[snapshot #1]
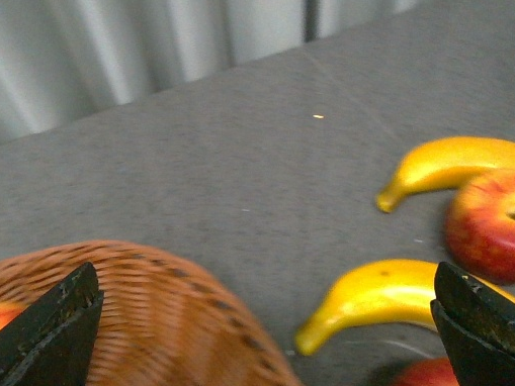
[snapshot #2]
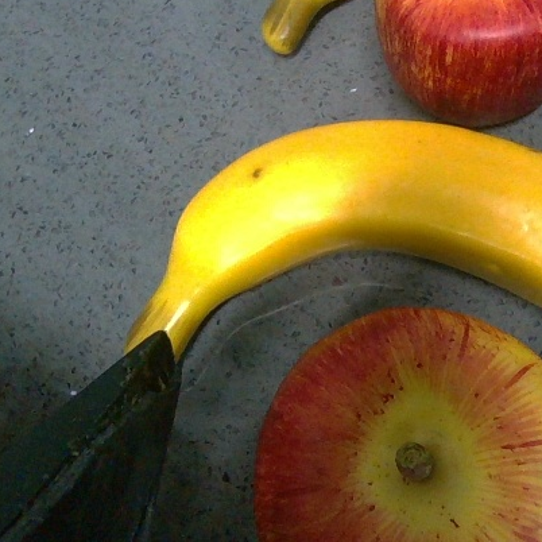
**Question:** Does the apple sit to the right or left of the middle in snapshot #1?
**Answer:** right

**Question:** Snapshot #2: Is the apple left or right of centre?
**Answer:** right

